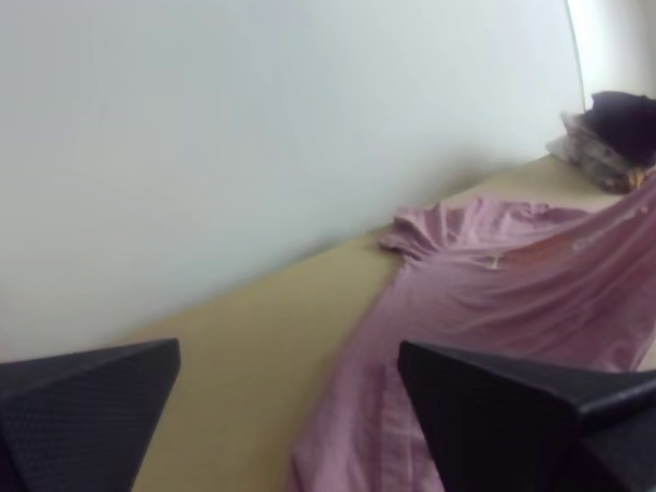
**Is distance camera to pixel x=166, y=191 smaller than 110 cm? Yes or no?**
Yes

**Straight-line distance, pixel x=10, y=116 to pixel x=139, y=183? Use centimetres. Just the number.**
28.4

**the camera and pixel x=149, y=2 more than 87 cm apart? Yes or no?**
No

